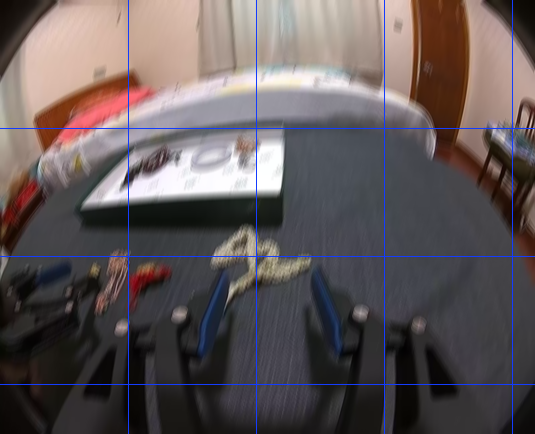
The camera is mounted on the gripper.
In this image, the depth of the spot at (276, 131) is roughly 33.0 centimetres.
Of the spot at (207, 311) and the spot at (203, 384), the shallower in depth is the spot at (207, 311).
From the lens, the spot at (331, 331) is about 7.0 centimetres away.
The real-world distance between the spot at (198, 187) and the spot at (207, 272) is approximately 13.6 centimetres.
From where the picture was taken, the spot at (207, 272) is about 16.8 centimetres away.
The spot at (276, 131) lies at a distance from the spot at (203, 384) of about 35.8 centimetres.
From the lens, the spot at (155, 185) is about 28.0 centimetres away.
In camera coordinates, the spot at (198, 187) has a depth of 26.0 centimetres.
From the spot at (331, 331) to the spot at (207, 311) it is 5.1 centimetres.
